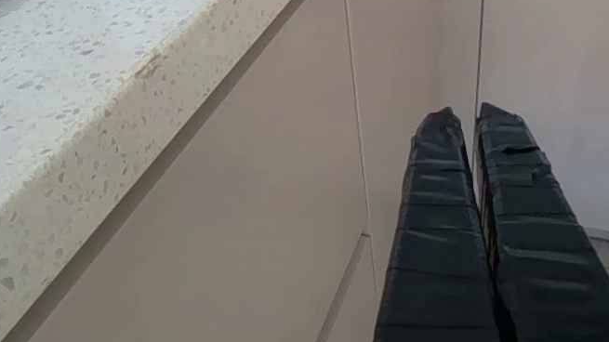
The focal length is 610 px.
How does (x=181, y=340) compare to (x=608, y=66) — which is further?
(x=608, y=66)

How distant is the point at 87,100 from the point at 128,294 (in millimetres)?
90

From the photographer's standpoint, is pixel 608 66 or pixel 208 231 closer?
pixel 208 231

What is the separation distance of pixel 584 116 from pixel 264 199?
2.247ft

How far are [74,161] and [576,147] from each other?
0.882 meters

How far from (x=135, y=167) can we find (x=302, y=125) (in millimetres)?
193

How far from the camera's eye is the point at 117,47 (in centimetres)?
25.6

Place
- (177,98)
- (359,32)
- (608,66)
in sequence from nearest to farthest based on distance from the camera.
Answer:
(177,98) < (359,32) < (608,66)

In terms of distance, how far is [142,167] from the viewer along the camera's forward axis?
0.254 meters

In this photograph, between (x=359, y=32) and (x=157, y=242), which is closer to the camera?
(x=157, y=242)

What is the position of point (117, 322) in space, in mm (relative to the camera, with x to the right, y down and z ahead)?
(-76, 63, 274)

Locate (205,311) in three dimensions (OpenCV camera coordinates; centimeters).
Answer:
(-5.1, 7.6, 34.6)

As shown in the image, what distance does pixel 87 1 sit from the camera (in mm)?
288

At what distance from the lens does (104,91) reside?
234mm

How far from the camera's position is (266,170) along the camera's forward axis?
0.385m

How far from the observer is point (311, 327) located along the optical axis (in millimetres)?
522

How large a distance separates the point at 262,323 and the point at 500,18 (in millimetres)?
604

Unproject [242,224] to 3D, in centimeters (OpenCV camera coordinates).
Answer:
(-3.5, 3.1, 36.7)

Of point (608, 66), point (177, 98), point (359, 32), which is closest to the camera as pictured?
point (177, 98)

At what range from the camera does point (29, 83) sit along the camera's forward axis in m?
0.243

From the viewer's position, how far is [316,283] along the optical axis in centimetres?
52.0

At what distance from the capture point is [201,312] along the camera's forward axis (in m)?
0.341

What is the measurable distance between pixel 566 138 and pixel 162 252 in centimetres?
80.5
